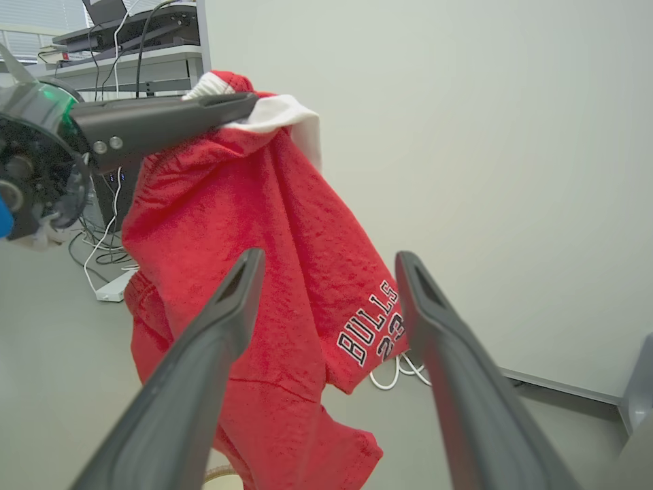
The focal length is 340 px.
range to the hanging clothing located at (280, 231)	175 millimetres
range to point (590, 35)	468 millimetres
range to point (281, 418)	195 millimetres
range to point (402, 245)	721 millimetres
range to point (337, 180)	739 millimetres
range to point (303, 24)	656 millimetres
